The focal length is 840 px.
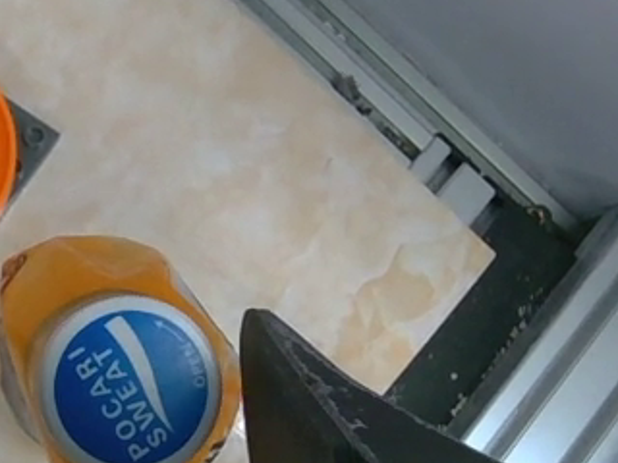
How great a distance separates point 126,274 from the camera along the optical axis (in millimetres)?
159

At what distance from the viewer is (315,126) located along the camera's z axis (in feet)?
1.275

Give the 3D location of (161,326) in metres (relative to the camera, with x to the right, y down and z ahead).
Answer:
(-0.024, 0.015, 0.133)

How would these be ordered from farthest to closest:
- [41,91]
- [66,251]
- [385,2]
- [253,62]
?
[385,2] → [253,62] → [41,91] → [66,251]

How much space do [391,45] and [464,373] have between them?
0.528ft

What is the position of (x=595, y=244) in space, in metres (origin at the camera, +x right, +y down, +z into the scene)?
(0.133, 0.006, 0.436)

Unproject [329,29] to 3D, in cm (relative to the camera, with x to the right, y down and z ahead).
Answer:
(0.8, -9.8, 41.2)

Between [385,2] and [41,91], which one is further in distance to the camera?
[385,2]

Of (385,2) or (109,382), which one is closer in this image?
(109,382)

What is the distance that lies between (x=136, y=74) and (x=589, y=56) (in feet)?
0.631

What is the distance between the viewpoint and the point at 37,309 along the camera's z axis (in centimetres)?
15.7

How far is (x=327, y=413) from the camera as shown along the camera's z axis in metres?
0.098

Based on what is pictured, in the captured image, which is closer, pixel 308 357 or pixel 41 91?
pixel 308 357

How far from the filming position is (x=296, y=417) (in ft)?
0.334

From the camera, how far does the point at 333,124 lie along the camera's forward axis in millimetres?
392

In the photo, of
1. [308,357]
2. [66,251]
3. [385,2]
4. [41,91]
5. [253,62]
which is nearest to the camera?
[308,357]

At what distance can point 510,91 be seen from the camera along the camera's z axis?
427 millimetres

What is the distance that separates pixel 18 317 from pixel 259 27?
0.256 m

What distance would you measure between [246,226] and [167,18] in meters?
0.101

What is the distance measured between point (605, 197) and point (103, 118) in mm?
251

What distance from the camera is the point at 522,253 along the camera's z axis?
0.424 metres

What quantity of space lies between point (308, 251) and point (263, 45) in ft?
0.318

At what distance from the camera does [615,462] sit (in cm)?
40.5
